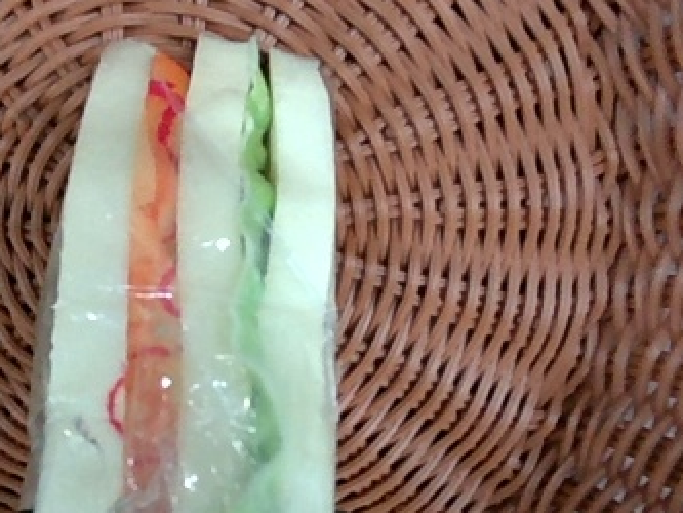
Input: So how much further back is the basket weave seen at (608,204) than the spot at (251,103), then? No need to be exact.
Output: ~0.04 m
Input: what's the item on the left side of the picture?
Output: a sandwich in clear wrap
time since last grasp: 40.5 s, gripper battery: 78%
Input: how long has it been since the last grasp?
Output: it's been 40.5 seconds since the last grasp.
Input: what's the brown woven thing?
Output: a wicker basket
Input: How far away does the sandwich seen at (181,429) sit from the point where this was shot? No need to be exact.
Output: ~0.12 m
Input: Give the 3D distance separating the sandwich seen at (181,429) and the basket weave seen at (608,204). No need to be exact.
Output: ~0.12 m
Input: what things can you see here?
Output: there's a wrapped sandwich sitting in a brown woven basket.
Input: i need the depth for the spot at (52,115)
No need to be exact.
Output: ~0.18 m
